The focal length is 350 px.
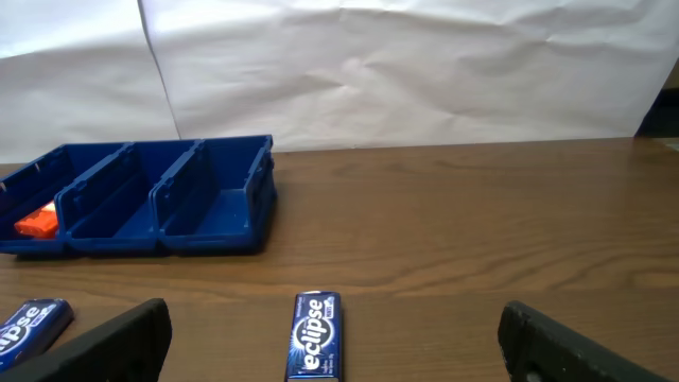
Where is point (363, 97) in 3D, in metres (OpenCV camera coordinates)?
(0.041, -0.155, 0.554)

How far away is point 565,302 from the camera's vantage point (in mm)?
304

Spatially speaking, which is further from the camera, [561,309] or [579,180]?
[579,180]

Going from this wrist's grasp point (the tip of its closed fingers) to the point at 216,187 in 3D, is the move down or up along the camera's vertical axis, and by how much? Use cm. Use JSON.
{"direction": "up", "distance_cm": 3.9}

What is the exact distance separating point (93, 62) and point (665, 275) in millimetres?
774

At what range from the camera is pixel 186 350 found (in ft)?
0.924

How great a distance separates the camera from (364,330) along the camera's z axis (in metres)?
0.290

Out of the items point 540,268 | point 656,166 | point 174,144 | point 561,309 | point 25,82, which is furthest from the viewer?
point 25,82

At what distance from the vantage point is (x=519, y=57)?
52.3cm

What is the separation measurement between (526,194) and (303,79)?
363mm

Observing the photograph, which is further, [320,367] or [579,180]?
[579,180]

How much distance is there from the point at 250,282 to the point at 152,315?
0.876 ft

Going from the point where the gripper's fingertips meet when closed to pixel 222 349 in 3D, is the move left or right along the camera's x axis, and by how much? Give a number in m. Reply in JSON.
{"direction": "left", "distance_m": 0.093}

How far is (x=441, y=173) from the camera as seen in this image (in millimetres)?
523

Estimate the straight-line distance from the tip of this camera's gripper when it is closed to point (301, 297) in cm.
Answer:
20.2

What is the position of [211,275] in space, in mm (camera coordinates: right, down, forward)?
(-129, 84, 356)

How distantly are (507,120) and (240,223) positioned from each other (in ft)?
1.508

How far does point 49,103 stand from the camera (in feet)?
1.890

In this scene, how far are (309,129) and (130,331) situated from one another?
1.725 feet

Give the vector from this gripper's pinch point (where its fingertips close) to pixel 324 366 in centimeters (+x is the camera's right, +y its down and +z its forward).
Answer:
(-0.9, 8.6, 13.6)

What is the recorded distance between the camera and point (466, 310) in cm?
30.2

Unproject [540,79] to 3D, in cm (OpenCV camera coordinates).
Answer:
(31.8, -17.9, 54.1)

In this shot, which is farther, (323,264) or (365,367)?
(323,264)

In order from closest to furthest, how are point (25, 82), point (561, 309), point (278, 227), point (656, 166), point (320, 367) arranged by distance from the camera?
point (320, 367) < point (561, 309) < point (278, 227) < point (656, 166) < point (25, 82)

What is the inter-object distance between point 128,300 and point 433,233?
1.061ft

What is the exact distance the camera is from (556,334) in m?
0.076

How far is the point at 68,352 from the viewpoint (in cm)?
6.5
